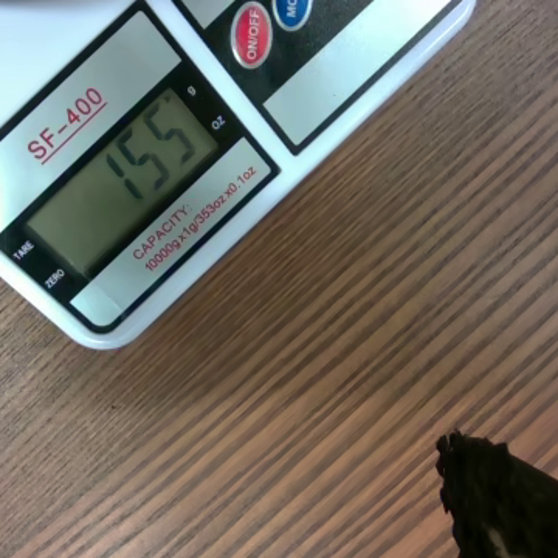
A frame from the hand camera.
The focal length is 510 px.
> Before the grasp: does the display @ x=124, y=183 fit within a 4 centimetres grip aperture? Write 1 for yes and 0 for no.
1
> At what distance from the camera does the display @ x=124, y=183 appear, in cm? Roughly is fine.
13 centimetres.
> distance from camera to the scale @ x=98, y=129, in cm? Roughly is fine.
12 centimetres.
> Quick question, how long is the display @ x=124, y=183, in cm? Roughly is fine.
5 centimetres.
